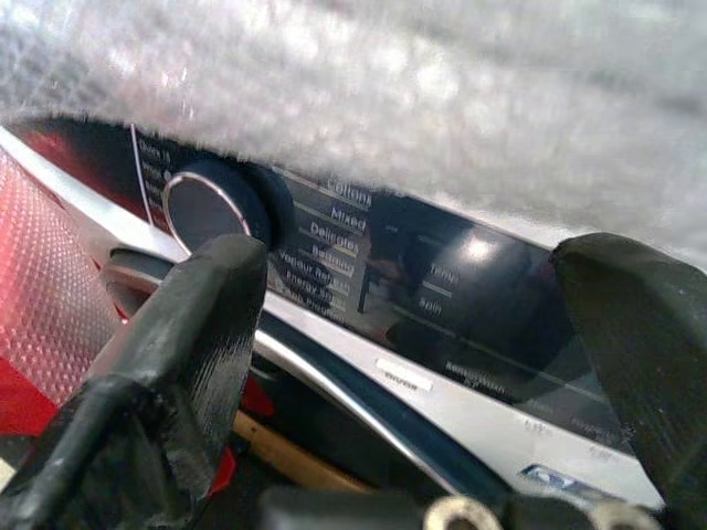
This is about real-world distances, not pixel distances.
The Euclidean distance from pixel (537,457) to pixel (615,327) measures 17 cm.
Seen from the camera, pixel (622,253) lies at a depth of 8 cm.
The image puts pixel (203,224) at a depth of 19 cm.
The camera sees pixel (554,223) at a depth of 10 cm.
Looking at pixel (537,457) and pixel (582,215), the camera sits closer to pixel (582,215).
